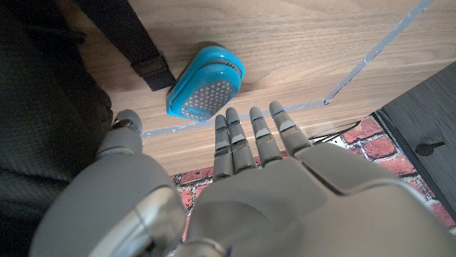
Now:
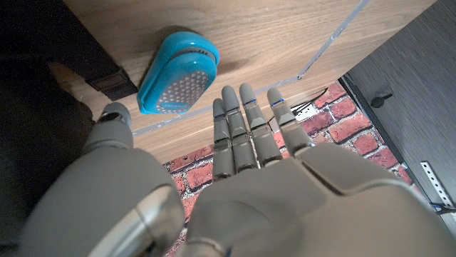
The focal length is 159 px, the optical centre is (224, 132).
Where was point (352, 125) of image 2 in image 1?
[390, 168]
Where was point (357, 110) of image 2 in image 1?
[397, 152]
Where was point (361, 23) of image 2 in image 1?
[402, 48]
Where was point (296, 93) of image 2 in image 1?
[322, 120]
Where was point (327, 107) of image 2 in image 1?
[359, 143]
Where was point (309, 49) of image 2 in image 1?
[338, 71]
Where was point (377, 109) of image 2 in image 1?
[424, 158]
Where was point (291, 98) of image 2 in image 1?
[315, 126]
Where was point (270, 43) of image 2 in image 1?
[293, 56]
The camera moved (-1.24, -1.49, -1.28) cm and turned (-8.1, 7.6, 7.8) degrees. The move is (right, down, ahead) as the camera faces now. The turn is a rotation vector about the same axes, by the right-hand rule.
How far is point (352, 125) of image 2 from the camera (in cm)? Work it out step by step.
Match in image 1: (390, 168)
Lens distortion: small
Without the rotation = (390, 168) rotated by (8.1, -7.6, -7.8) degrees = (351, 124)
Parallax in x = 351 - 352 = -1 px, too small to triangulate
Depth by eye ~ 59.3 cm
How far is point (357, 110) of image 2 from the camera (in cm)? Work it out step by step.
Match in image 1: (397, 152)
Lens distortion: small
Without the rotation = (397, 152) rotated by (8.1, -7.6, -7.8) degrees = (356, 109)
Parallax in x = 356 - 357 = -1 px, too small to triangulate
Depth by eye ~ 60.6 cm
